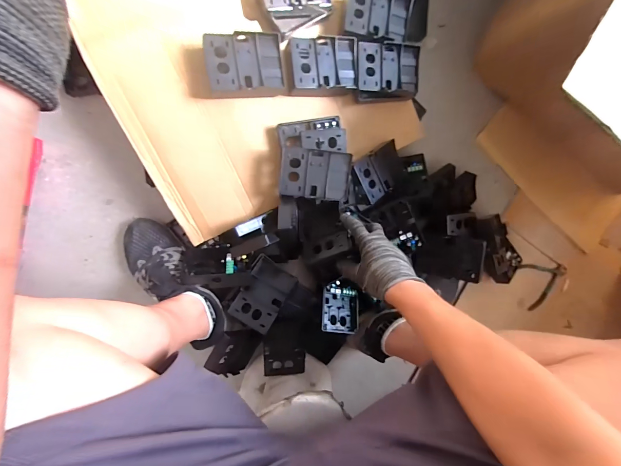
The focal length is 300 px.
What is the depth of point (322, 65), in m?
0.532
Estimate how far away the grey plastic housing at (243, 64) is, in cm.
50.6
